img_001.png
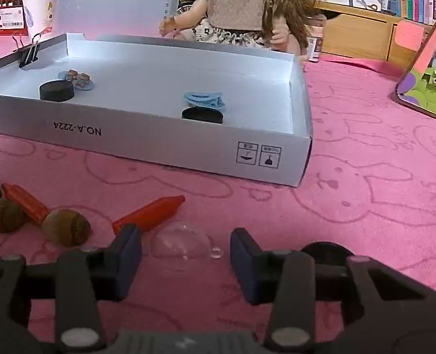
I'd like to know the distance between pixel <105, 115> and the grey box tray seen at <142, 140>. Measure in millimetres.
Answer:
30 mm
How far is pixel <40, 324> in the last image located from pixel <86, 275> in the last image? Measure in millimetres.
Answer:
69 mm
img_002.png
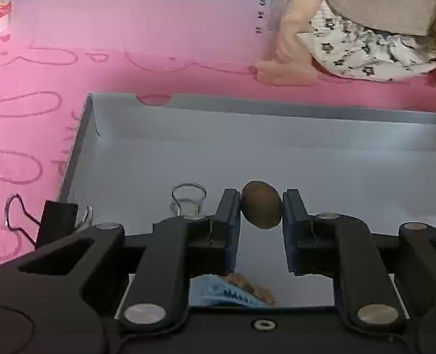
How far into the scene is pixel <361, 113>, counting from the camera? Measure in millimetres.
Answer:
234 mm
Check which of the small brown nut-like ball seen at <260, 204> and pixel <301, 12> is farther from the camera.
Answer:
Pixel <301, 12>
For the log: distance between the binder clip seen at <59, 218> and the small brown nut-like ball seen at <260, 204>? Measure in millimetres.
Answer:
85 mm
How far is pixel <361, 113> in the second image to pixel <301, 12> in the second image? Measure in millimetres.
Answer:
101 mm
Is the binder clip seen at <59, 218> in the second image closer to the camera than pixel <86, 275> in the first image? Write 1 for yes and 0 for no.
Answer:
0
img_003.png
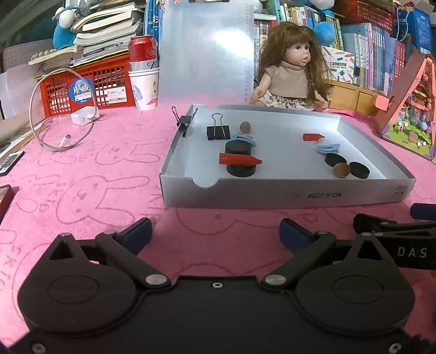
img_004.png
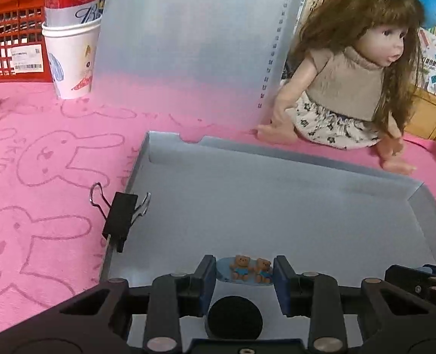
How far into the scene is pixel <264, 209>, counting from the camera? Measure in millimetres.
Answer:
230 mm
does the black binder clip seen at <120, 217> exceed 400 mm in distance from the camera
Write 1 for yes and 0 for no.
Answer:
0
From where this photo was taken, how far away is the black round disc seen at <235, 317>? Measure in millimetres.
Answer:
153 mm
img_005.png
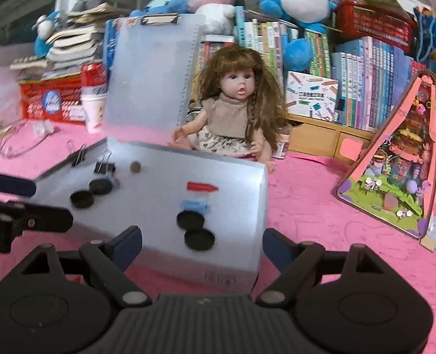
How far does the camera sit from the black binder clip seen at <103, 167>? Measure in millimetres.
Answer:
350 mm
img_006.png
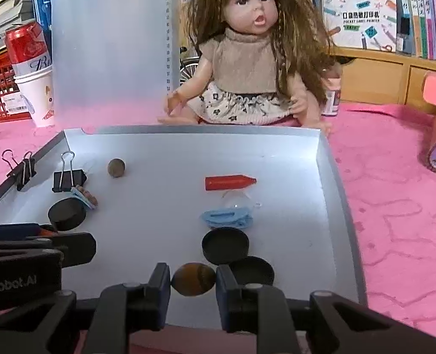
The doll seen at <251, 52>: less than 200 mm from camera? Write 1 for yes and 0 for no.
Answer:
0
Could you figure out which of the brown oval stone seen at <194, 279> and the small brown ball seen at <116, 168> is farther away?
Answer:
The small brown ball
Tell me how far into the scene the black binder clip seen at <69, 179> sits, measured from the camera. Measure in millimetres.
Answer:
293 mm
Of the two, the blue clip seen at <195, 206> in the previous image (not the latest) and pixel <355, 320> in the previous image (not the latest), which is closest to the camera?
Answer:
Pixel <355, 320> in the previous image (not the latest)
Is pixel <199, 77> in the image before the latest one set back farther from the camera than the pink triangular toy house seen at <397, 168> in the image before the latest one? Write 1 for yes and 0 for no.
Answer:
1
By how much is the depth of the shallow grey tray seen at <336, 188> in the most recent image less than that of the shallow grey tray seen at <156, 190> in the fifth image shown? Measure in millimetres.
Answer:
92 mm
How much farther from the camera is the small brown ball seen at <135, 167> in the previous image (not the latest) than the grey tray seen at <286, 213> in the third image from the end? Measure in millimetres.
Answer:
137 mm
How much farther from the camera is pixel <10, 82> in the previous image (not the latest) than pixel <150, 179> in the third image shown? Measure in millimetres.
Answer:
318 mm
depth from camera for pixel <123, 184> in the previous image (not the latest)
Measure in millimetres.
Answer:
334 mm
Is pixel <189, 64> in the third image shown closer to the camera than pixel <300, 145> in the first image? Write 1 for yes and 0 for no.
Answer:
0
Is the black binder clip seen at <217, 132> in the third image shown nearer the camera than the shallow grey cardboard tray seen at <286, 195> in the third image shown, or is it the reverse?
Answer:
The shallow grey cardboard tray
